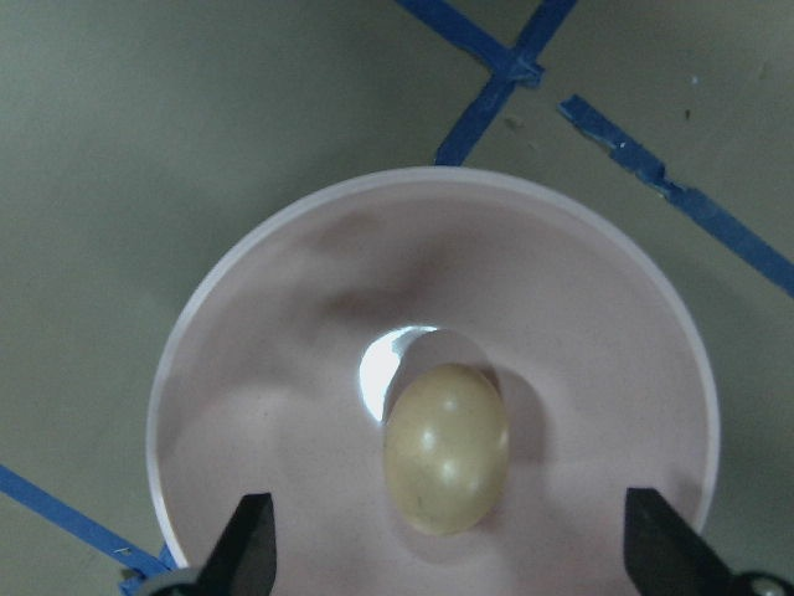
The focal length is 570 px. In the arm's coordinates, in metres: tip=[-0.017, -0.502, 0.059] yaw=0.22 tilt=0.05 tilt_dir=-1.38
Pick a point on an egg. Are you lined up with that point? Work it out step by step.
Egg: at (444, 443)
Where the gripper would land: (440, 472)
Gap right in the image ≈ 0.002 m
Gap up in the image ≈ 0.009 m
Image right, in the arm's axes = (cos(yaw), sin(yaw)) = (cos(0.22), sin(0.22)) = (0.976, 0.218)
Image up, in the arm's axes = (-sin(yaw), cos(yaw)) = (-0.218, 0.976)
Move = gap right · image right + gap up · image up = 0.002 · (0.976, 0.218) + 0.009 · (-0.218, 0.976) = (0.000, 0.009) m
Target = tip + move = (-0.017, -0.502) + (0.000, 0.009) = (-0.017, -0.493) m
Distance to move = √(0.000² + 0.009²) = 0.009 m
Lined up (within 0.02 m)? 0.009 < 0.02, so yes
